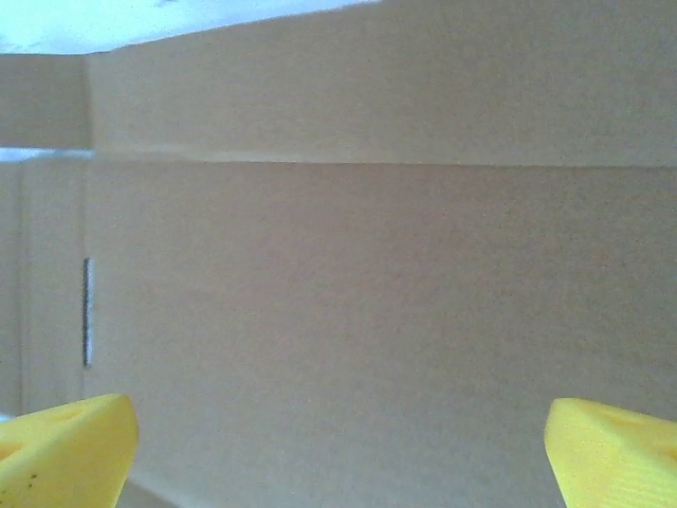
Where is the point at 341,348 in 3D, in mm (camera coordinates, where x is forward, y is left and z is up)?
(150, -1, -33)

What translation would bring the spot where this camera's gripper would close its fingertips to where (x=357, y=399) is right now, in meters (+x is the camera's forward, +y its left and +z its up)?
(0.055, -0.006, -0.014)

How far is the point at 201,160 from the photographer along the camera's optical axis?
175mm

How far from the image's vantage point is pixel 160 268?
0.624ft

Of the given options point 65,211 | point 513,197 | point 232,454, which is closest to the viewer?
point 513,197

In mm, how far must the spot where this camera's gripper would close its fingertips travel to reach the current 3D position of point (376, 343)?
52

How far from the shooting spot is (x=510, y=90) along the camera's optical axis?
4.71 inches

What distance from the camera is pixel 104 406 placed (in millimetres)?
84

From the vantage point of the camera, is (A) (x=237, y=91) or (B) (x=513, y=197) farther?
(A) (x=237, y=91)

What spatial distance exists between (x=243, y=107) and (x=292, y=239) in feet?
0.186

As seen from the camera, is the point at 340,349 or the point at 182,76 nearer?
the point at 340,349

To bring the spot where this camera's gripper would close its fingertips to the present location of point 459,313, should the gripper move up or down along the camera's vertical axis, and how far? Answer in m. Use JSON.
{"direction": "up", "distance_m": 0.018}

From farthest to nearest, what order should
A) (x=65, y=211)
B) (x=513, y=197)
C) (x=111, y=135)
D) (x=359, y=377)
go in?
(x=65, y=211), (x=111, y=135), (x=359, y=377), (x=513, y=197)

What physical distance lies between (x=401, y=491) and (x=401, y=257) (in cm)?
8.0

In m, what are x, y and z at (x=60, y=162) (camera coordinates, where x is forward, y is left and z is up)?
(0.221, 0.148, 0.051)

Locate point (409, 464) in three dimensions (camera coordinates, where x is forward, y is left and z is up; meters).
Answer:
(0.140, -0.024, -0.070)

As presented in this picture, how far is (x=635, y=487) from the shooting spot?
67 millimetres

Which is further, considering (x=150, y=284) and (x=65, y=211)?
(x=65, y=211)

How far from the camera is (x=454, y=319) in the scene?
0.131 metres

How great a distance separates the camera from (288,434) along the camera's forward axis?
0.533 ft

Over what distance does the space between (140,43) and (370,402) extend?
0.185 metres

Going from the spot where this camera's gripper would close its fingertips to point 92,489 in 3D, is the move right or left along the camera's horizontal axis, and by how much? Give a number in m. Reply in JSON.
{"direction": "left", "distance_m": 0.048}

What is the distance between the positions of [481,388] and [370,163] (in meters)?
0.081

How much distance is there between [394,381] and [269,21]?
0.457 feet

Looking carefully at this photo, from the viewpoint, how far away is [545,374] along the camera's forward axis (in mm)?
120

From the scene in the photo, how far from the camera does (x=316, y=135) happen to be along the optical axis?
0.149 meters

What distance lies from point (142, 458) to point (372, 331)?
0.144m
